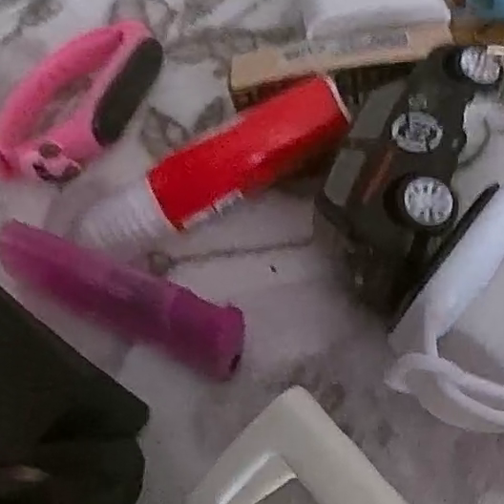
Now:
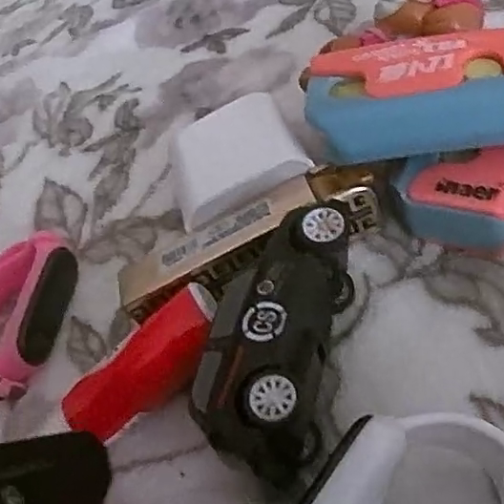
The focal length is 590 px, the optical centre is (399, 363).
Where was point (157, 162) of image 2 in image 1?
out of view
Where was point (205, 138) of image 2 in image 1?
out of view
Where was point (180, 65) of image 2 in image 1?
out of view
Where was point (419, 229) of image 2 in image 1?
out of view
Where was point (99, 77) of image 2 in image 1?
out of view
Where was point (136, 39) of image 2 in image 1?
out of view
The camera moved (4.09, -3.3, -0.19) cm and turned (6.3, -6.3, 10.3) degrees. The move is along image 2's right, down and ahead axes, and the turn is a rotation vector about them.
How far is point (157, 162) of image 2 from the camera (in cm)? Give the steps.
Same point in image 1: out of view, so can't triangulate
Estimated depth ≈ 20.7 cm
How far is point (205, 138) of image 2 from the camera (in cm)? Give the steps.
Same point in image 1: out of view, so can't triangulate
Estimated depth ≈ 16.9 cm
